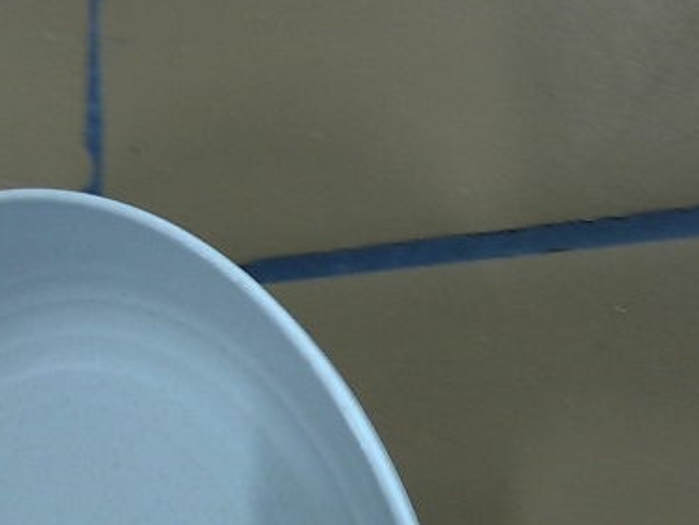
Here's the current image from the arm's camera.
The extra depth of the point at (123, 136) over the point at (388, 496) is 202 mm.
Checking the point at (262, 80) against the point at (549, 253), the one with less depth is the point at (549, 253).
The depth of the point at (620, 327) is 268 mm.
